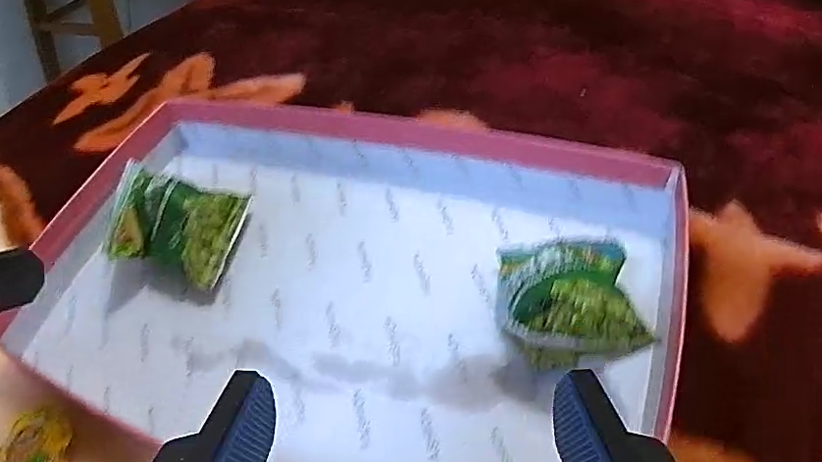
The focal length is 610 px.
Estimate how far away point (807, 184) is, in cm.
29.3
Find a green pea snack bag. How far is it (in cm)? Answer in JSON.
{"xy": [565, 309], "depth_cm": 19.6}
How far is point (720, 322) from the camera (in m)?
0.224
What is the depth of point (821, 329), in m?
0.209
